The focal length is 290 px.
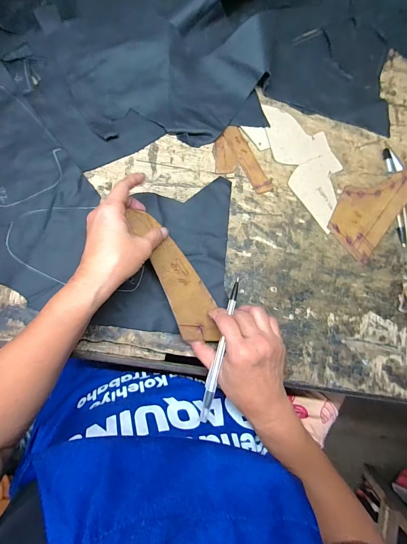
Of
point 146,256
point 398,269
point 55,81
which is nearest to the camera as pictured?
point 146,256

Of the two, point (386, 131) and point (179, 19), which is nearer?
point (179, 19)

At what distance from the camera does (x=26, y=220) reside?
1.120 ft

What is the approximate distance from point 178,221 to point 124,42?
25.3 centimetres

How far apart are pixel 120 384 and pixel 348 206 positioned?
1.284 ft

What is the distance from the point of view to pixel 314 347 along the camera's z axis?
381 millimetres

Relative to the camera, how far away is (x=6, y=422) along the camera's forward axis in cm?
25.3

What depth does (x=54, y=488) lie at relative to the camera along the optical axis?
22.1 centimetres

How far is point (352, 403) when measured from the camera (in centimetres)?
124.1

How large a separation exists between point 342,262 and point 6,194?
44.5 centimetres

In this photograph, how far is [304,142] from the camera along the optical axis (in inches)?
16.20

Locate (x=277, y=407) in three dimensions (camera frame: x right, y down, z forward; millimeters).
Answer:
(74, 137, 303)

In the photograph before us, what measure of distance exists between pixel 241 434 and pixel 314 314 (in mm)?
171

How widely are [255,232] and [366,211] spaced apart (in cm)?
15.8

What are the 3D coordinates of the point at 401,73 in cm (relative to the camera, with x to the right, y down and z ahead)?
(29.8, -30.2, 44.6)

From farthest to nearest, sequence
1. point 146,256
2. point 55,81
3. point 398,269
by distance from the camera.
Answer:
point 398,269, point 55,81, point 146,256

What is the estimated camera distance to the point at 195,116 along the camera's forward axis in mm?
384

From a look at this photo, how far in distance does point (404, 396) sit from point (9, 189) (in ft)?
1.862

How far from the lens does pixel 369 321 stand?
0.397 meters

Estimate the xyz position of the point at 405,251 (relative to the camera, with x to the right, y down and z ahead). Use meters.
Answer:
(0.276, -0.029, 0.413)

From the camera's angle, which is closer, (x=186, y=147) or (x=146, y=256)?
(x=146, y=256)

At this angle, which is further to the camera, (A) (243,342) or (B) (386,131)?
(B) (386,131)

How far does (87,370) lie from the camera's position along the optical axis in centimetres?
41.5
